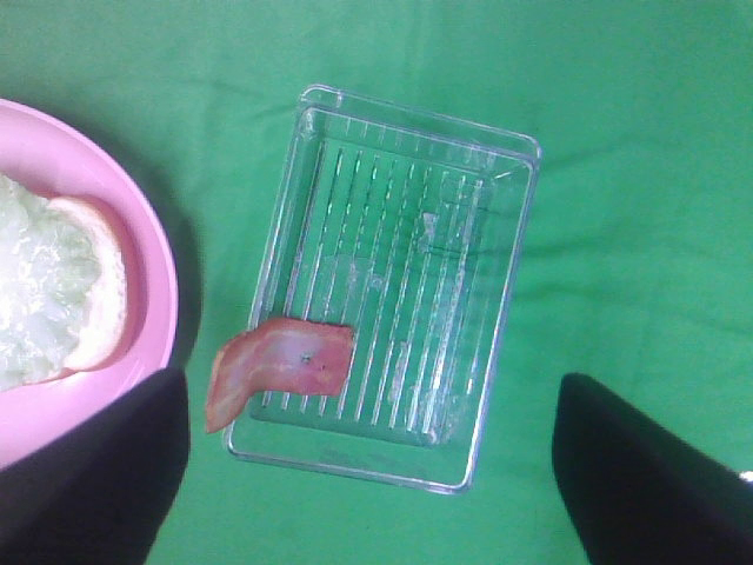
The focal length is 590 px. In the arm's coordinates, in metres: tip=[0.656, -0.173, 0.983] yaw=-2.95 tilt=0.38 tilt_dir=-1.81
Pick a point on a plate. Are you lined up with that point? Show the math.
Plate: pixel (45, 155)
Where the gripper would land: (303, 306)
Gap right in the image ≈ -0.134 m
Gap up in the image ≈ 0.082 m
Image right, in the arm's axes = (cos(yaw), sin(yaw)) = (cos(-2.95), sin(-2.95)) = (-0.982, -0.190)
Image up, in the arm's axes = (-sin(yaw), cos(yaw)) = (0.190, -0.982)
Move = gap right * image right + gap up * image up = -0.134 * (-0.982, -0.190) + 0.082 * (0.190, -0.982) = (0.147, -0.055) m
New position = tip + move = (0.656, -0.173) + (0.147, -0.055) = (0.803, -0.228) m
Length of the move = sqrt(0.147^2 + (-0.055)^2) = 0.157 m
Lined up (within 0.02 m)? 0.157 >= 0.02, so no
